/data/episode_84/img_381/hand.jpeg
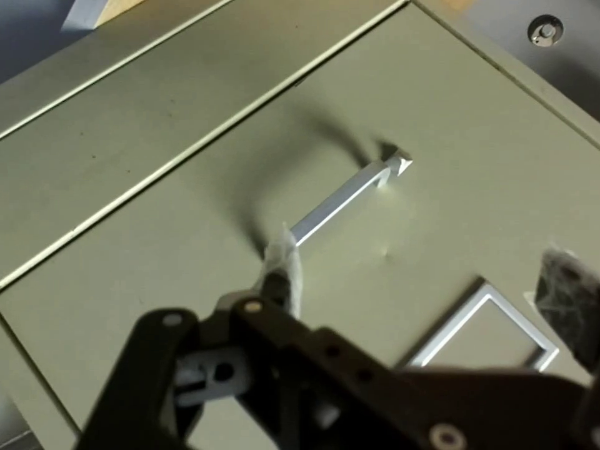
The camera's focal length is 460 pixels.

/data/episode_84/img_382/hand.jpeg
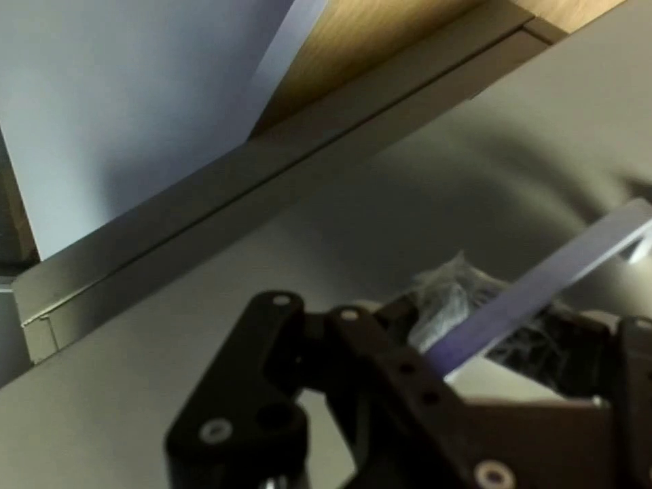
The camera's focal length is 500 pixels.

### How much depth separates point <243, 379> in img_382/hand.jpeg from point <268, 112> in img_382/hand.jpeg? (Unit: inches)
9.2 inches.

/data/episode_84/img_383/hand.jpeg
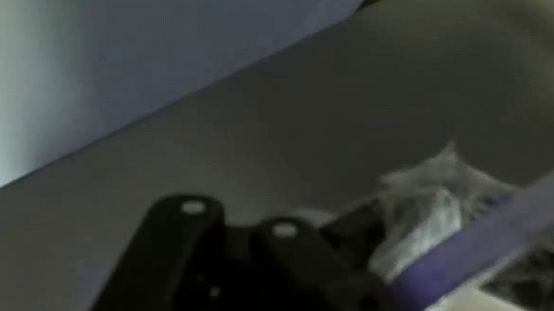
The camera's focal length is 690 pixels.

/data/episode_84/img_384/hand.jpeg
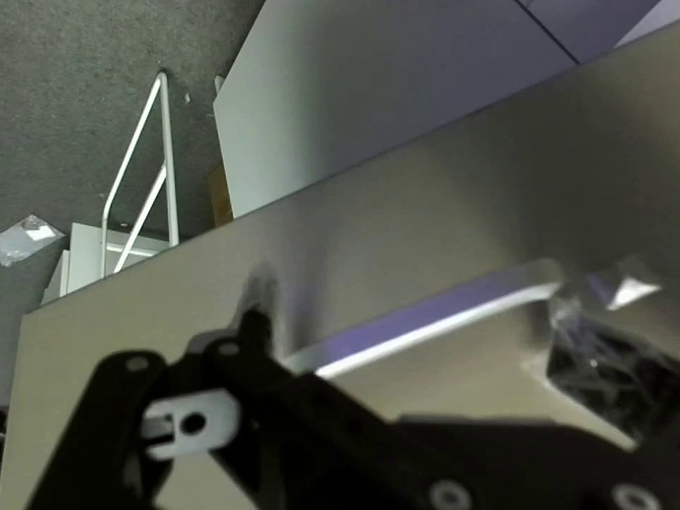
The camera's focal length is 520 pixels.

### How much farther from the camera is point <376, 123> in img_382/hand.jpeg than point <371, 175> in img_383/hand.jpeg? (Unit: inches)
4.8 inches.

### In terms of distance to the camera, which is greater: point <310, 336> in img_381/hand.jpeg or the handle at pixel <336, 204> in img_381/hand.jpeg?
The handle at pixel <336, 204> in img_381/hand.jpeg.

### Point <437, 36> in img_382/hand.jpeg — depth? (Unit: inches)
13.6 inches.

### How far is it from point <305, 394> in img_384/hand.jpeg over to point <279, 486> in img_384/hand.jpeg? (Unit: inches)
0.8 inches.

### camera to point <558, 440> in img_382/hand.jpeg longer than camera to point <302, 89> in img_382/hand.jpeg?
No.

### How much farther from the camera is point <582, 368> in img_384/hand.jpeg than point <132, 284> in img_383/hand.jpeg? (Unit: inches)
1.6 inches.

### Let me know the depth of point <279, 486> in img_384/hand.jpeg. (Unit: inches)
3.9 inches.

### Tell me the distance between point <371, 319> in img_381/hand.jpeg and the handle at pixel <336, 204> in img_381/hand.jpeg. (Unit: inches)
2.8 inches.

